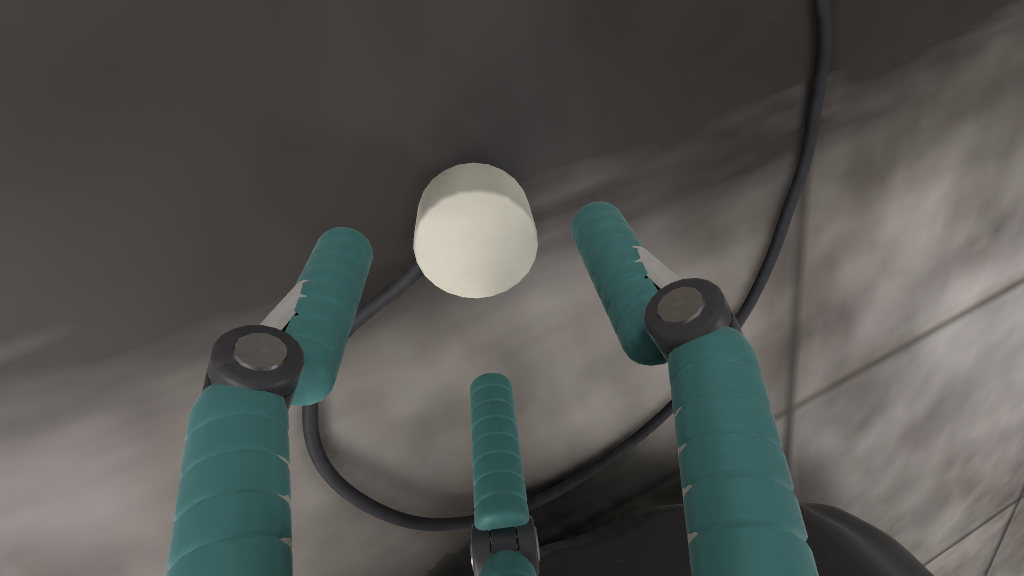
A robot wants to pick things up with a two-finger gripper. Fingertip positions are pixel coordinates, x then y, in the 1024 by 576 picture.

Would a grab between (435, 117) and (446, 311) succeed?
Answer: Yes

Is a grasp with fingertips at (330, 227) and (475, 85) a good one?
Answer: No

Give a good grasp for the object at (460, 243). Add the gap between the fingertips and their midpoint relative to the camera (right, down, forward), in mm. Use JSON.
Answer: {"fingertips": [[394, 282], [527, 152]], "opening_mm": 67, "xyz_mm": [-18, -25, 175]}

